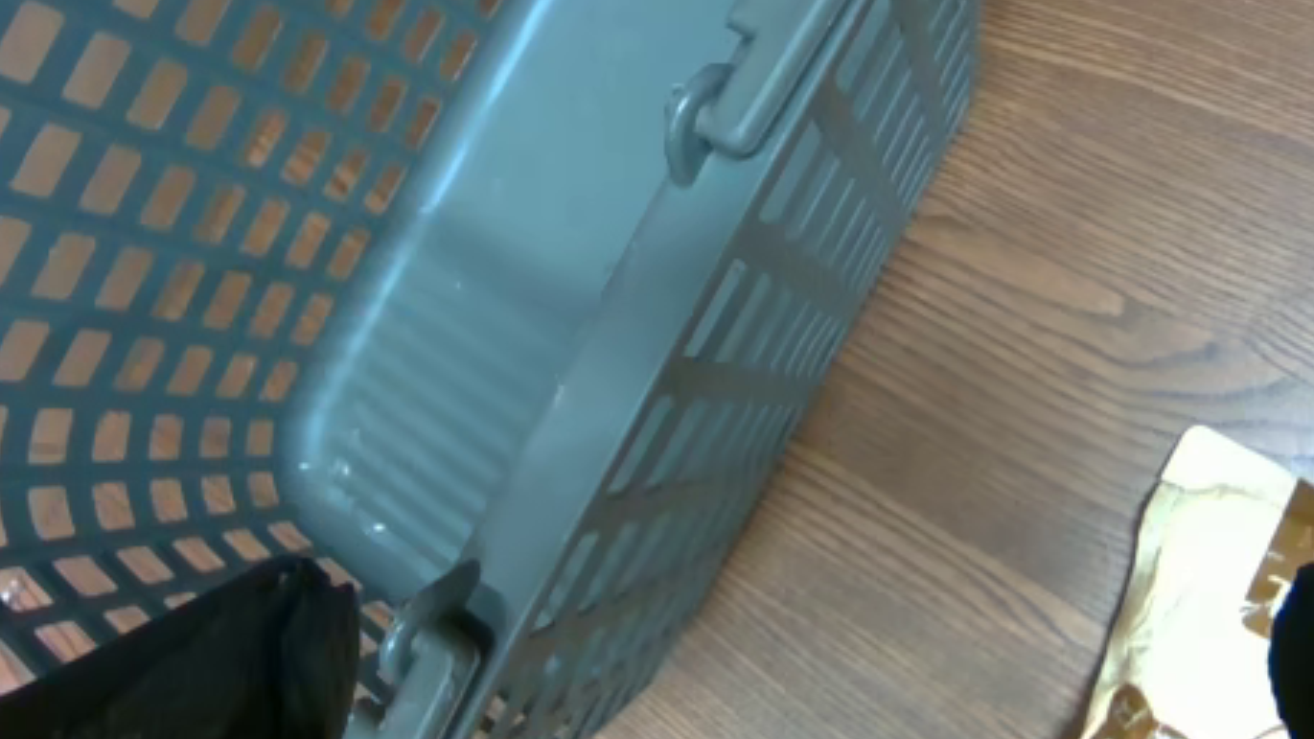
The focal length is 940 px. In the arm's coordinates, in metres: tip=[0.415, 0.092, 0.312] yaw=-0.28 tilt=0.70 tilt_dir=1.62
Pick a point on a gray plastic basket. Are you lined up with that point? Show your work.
Gray plastic basket: pixel (441, 196)
Going straight down, the gripper lands at: (979, 510)
Gap right in the image ~ -0.262 m
Gap up in the image ~ 0.149 m
Image right, in the arm's axes = (cos(yaw), sin(yaw)) = (cos(-0.28), sin(-0.28)) = (0.961, -0.276)
Image up, in the arm's axes = (-sin(yaw), cos(yaw)) = (0.276, 0.961)
Move = gap right * image right + gap up * image up = -0.262 * (0.961, -0.276) + 0.149 * (0.276, 0.961) = (-0.211, 0.216) m
Target = tip + move = (0.415, 0.092) + (-0.211, 0.216) = (0.204, 0.308) m
Distance to move = sqrt((-0.211)**2 + 0.216**2) = 0.302 m
Lined up (within 0.02 m)? 0.302 >= 0.02, so no
